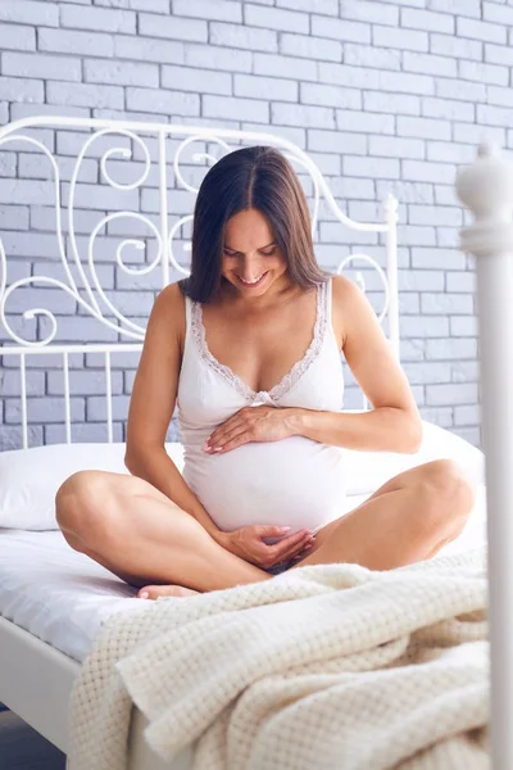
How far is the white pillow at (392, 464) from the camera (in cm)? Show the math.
Edges: (346, 462), (481, 452)
True size ≈ 33.0 cm
Size in the image = √((481 − 346)² + (462 − 452)²) = 135 px
Focal length ≈ 1150 px
Depth = focal length × true size / size in the image = 1150 × 33.0 / 135 = 281.1 cm
